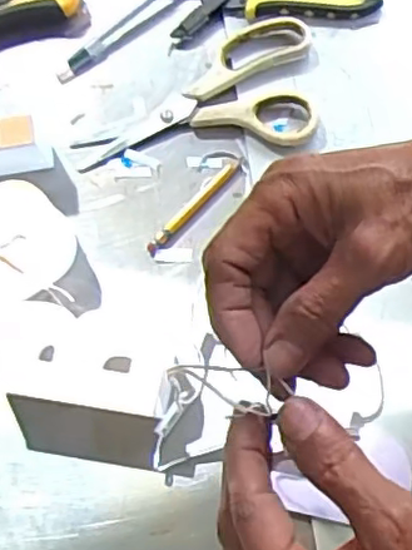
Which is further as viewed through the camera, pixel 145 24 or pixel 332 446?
pixel 145 24

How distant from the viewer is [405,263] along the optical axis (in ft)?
0.951

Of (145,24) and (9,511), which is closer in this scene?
(9,511)

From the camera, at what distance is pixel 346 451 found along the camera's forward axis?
0.286m

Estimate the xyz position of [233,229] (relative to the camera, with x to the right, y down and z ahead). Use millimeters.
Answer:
(12, -18, 300)

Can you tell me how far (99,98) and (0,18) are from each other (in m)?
0.092

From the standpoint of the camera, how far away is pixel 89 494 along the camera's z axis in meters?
0.483

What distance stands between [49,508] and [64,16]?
1.145 feet

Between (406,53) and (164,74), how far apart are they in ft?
0.600

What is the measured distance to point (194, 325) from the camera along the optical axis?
19.01 inches

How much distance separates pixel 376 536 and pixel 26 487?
287 millimetres

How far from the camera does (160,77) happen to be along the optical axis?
0.554 metres

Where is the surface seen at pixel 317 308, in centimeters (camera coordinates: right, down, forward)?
(4.6, 1.4, 29.5)

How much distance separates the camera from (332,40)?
1.776ft

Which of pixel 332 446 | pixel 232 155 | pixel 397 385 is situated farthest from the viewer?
pixel 232 155

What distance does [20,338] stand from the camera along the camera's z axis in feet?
1.568

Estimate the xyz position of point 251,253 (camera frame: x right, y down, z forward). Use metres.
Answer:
(0.019, -0.009, 0.299)

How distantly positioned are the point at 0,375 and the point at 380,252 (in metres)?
0.273

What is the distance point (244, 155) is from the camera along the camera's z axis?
52.6cm

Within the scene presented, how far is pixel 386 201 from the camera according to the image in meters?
0.289

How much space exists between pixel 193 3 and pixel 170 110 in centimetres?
8.9

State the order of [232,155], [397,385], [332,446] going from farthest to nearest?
1. [232,155]
2. [397,385]
3. [332,446]
